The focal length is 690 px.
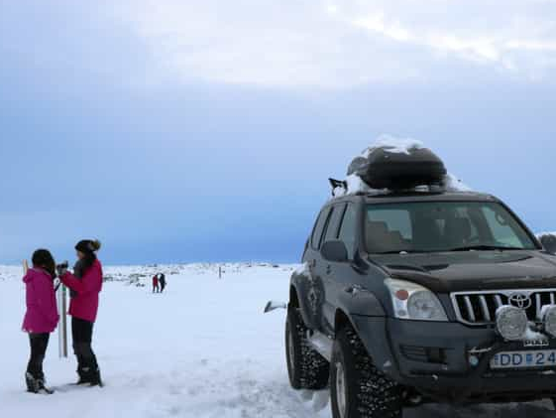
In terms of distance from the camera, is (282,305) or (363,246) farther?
(282,305)

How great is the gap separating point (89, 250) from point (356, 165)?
328 cm

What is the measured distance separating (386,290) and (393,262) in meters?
0.53

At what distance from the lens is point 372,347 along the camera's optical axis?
15.9ft

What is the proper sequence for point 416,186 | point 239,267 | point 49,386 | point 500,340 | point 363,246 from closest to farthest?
1. point 500,340
2. point 363,246
3. point 416,186
4. point 49,386
5. point 239,267

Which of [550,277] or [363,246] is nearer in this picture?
[550,277]

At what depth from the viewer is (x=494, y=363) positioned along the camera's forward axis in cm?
449

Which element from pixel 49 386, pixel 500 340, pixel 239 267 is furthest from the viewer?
pixel 239 267

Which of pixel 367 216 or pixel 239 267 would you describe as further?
pixel 239 267

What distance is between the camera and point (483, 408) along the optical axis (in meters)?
6.41

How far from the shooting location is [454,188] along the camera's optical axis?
7051 millimetres

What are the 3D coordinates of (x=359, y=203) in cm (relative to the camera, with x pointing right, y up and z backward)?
(75, 5, -637)

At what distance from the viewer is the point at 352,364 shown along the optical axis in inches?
198

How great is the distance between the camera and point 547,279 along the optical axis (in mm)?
4721

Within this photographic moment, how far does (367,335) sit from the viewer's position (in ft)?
16.2

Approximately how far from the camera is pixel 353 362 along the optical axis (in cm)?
504

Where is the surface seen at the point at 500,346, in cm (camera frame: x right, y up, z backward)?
(145, -89, -445)

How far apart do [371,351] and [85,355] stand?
428 centimetres

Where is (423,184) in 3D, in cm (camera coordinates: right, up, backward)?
(147, 25, -695)

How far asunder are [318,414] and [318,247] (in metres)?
1.81

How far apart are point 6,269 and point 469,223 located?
229 feet

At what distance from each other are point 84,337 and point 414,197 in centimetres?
418

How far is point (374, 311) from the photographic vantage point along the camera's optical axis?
488 centimetres
